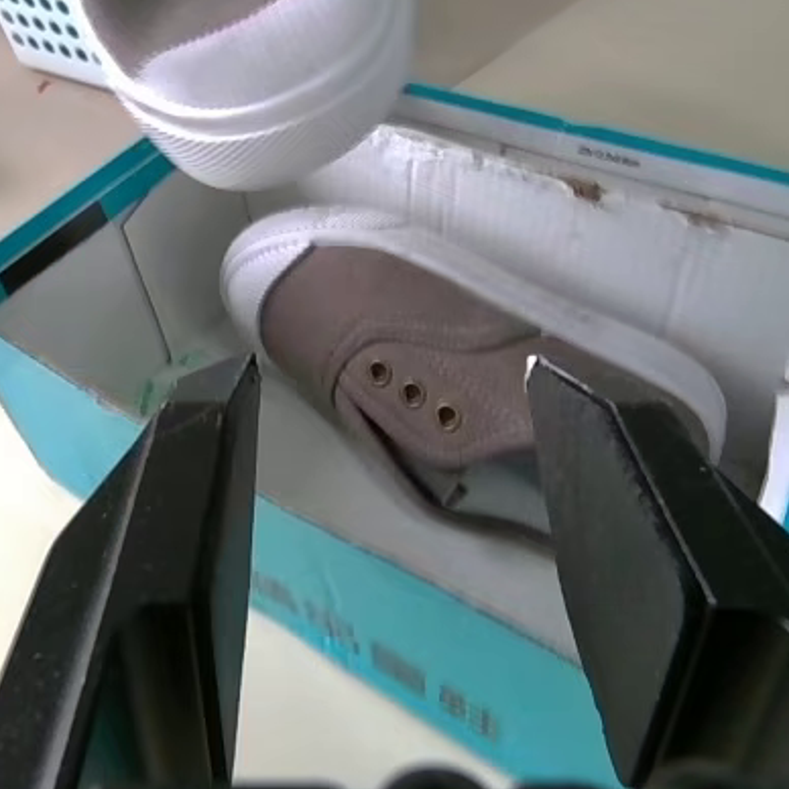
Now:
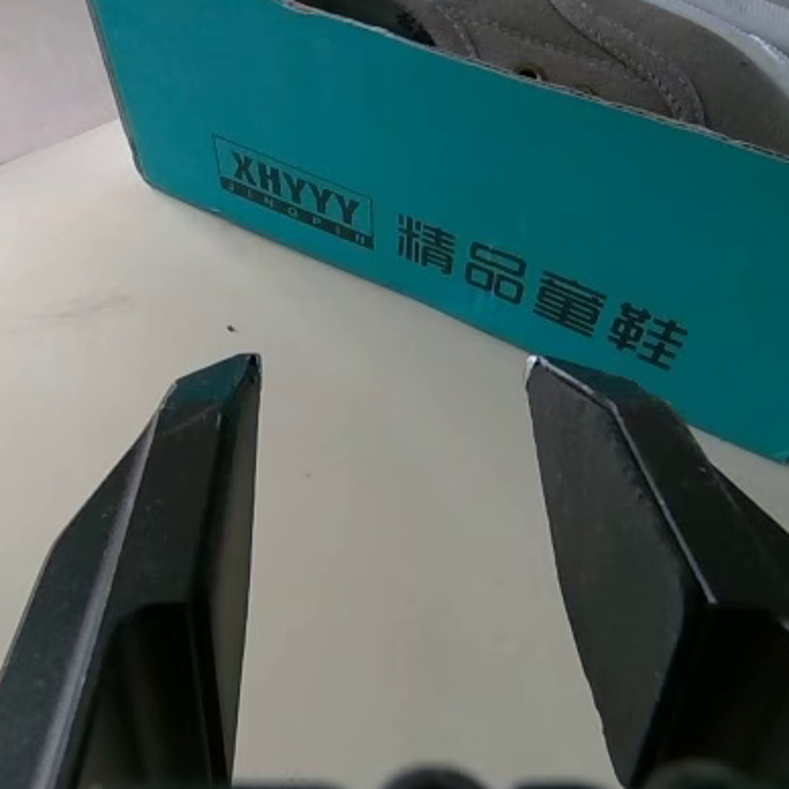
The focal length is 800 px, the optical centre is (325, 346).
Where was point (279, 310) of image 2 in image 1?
hidden
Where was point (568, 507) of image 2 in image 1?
on the gripper
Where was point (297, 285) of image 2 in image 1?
hidden
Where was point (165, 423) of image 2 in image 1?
on the gripper
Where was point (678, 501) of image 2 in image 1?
on the gripper
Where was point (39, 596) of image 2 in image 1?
on the gripper
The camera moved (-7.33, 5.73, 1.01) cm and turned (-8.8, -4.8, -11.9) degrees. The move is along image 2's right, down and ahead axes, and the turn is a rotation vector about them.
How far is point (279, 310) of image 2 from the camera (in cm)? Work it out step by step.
In image 1: hidden, so can't triangulate
Depth: about 24.1 cm
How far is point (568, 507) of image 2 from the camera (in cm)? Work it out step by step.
In image 1: it moves with the camera, so can't triangulate
Depth: about 8.8 cm
